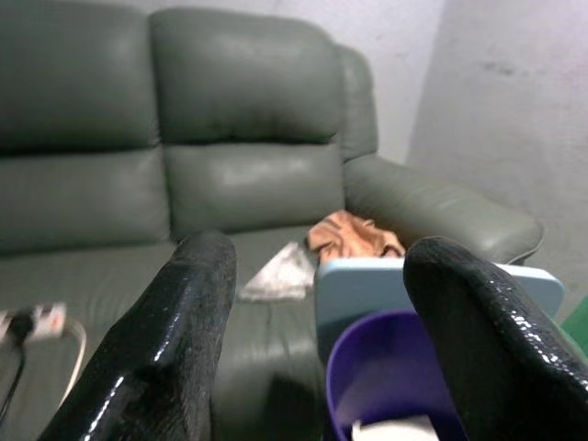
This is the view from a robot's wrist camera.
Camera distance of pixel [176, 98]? 92.4 cm.
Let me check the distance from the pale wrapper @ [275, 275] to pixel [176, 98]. 50.0 cm.
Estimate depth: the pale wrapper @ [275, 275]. 83.8 cm.
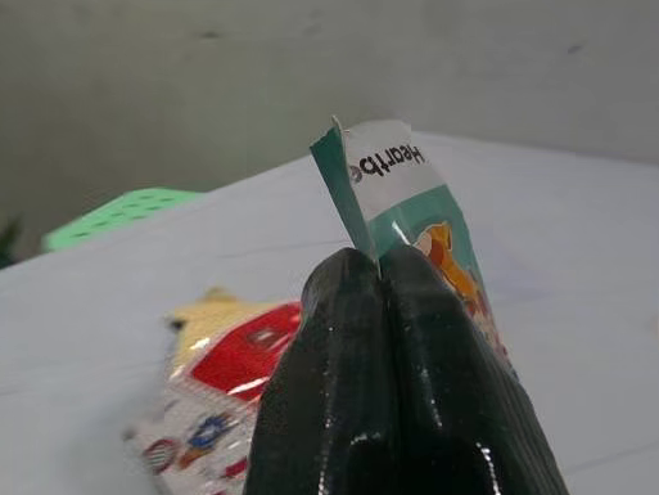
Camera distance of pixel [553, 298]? 32.1 cm.
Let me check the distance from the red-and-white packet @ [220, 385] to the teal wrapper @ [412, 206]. 12.4 cm.
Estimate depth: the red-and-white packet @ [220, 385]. 21.3 cm.
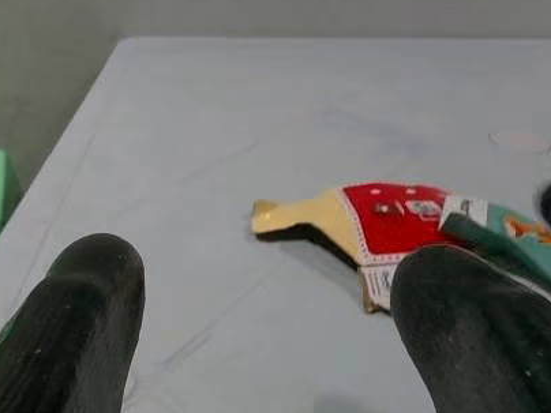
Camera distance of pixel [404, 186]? 34.0 cm.
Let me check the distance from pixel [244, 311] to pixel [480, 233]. 12.3 cm.
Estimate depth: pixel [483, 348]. 7.5 cm.
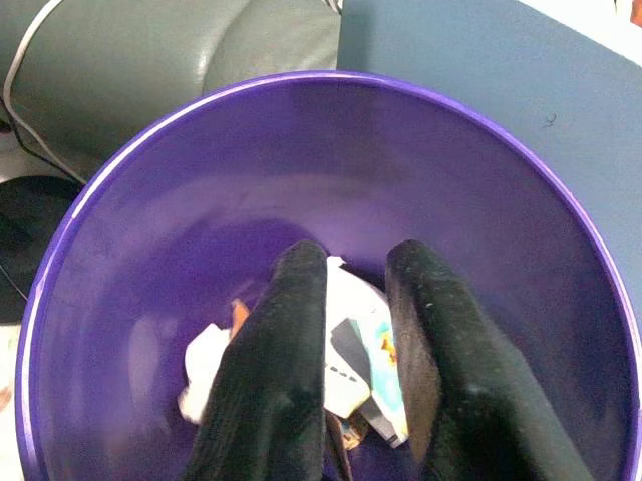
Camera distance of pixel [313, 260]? 8.4 cm.
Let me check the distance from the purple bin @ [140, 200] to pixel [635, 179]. 27.2 cm.
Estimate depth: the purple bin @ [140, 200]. 22.2 cm.
